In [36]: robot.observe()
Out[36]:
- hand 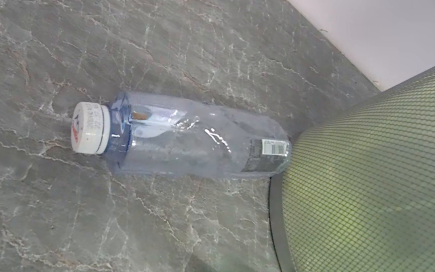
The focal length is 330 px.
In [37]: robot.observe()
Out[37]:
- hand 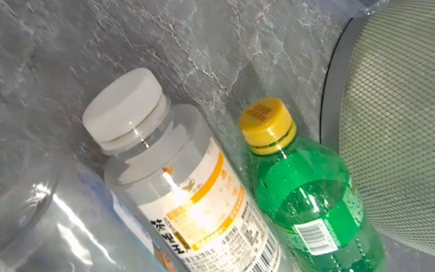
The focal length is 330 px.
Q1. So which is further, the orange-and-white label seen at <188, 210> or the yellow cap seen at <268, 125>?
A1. yellow cap

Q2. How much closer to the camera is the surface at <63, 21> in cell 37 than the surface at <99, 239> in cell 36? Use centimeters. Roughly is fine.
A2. 7

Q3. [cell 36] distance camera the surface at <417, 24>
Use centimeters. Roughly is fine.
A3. 52

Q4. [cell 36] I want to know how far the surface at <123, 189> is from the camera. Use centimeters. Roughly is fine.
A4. 25

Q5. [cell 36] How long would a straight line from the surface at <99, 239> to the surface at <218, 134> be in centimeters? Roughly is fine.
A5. 11

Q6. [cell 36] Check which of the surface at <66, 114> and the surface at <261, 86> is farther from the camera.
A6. surface at <261, 86>

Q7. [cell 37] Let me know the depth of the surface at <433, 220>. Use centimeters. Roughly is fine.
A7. 27

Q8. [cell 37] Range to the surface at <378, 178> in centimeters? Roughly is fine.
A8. 29

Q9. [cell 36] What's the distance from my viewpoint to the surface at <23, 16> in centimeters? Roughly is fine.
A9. 23

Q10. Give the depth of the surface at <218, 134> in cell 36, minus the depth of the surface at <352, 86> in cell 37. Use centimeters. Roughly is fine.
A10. -5

